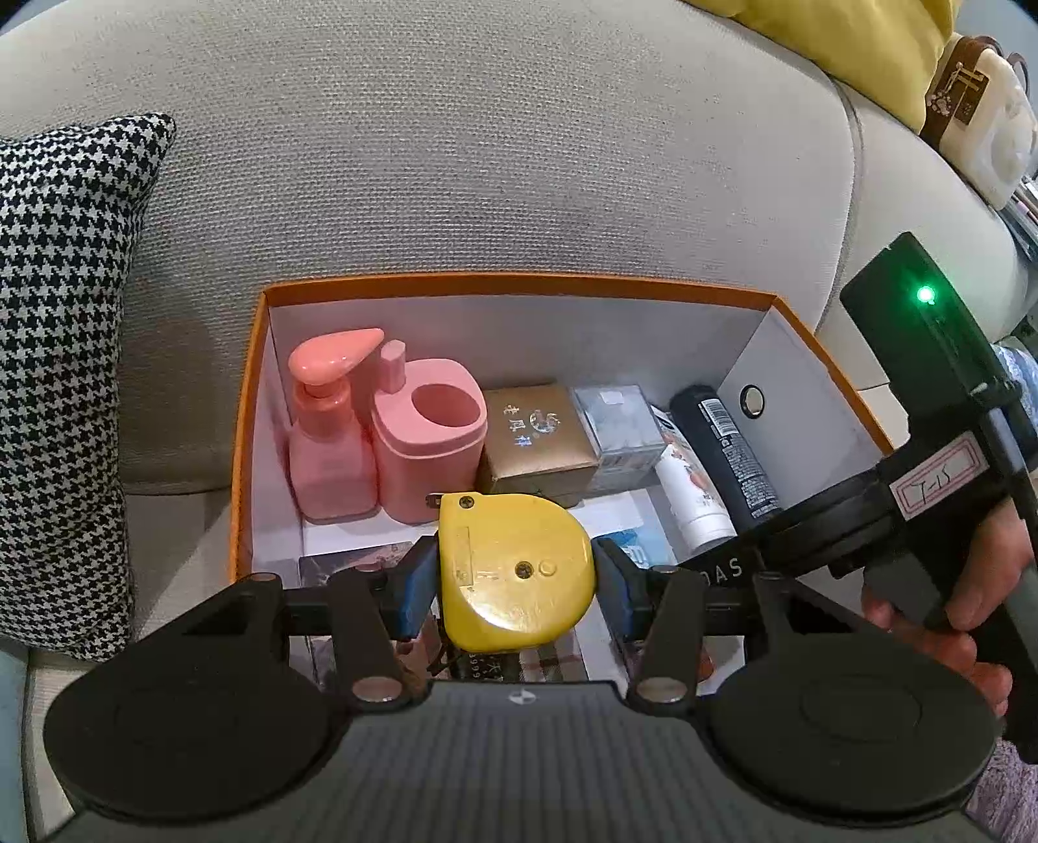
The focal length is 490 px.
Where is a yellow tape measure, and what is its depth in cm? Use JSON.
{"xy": [517, 566], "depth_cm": 12.9}
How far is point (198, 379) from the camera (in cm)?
19.6
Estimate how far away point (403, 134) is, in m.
0.173
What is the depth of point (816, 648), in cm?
6.2
